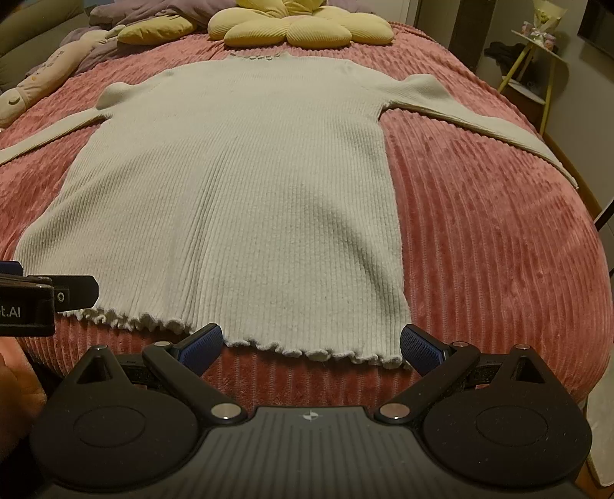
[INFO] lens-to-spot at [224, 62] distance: 429 millimeters
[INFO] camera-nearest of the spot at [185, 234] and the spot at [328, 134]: the spot at [185, 234]
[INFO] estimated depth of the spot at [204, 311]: 173 millimeters
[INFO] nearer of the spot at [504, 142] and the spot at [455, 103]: the spot at [504, 142]
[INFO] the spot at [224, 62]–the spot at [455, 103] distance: 414 millimeters
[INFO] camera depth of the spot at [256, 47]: 511 millimeters
